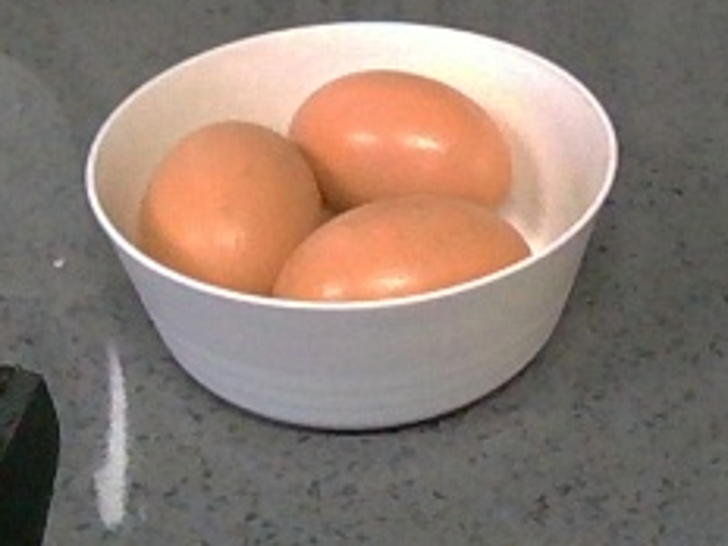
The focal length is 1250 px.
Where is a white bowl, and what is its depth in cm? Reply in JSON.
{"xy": [368, 365], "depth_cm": 24.8}
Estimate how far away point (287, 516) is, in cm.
25.0
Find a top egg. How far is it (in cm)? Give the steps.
Position in the image: (384, 136)
Opposite edges: (293, 140), (503, 136)
Apparent size = sqrt((503 - 293)**2 + (140 - 136)**2) = 210 px
Actual size ~ 5.1 cm
Depth = focal length * actual size / apparent size = 1250 * 5.1 / 210 = 30.4 cm
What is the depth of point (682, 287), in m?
0.312
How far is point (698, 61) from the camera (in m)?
0.415
